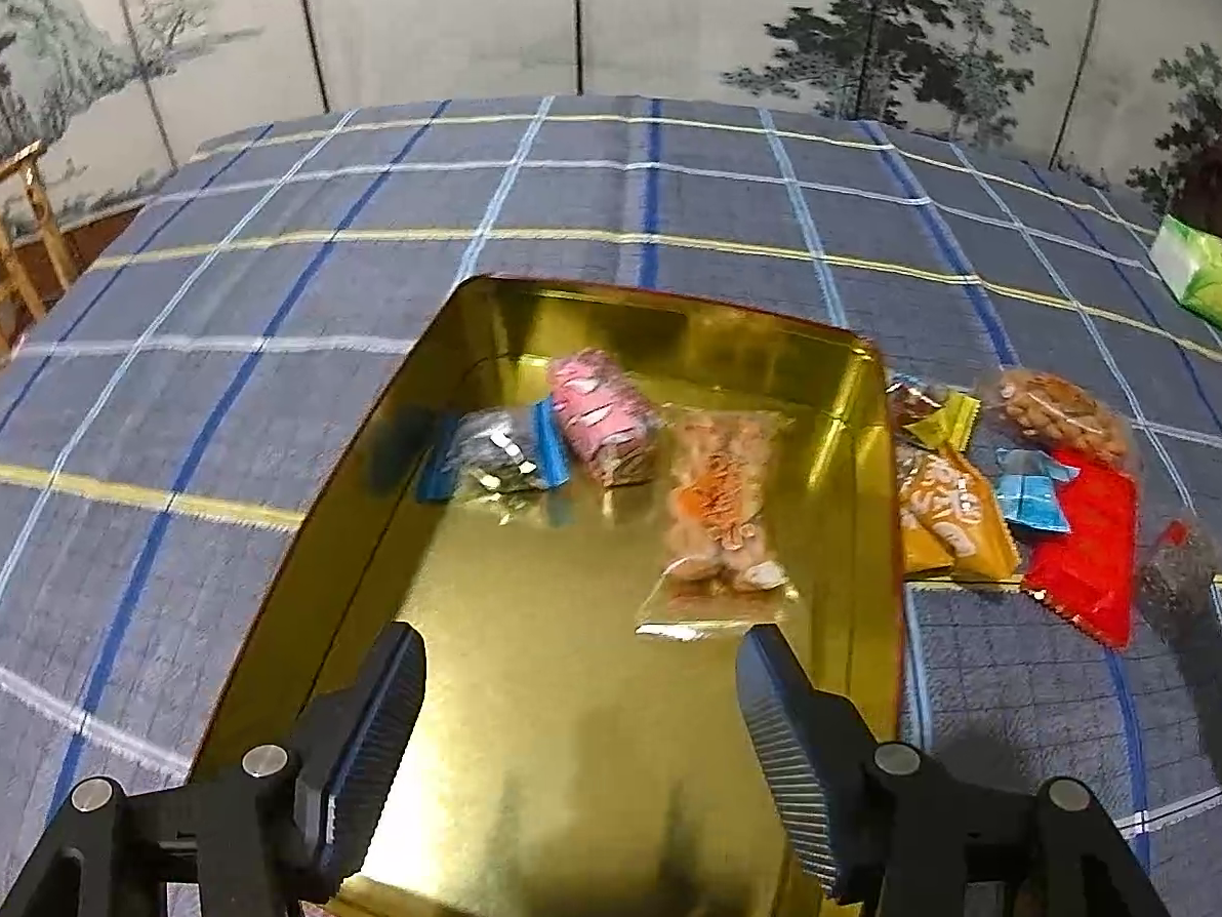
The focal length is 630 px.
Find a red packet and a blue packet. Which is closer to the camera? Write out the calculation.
Red packet: pixel (1077, 574), depth ≈ 19.9 cm
Blue packet: pixel (485, 454), depth ≈ 23.4 cm
Comparison: 19.9 < 23.4
Answer: red packet
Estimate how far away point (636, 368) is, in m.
0.277
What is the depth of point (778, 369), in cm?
25.5
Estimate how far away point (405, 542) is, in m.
0.232
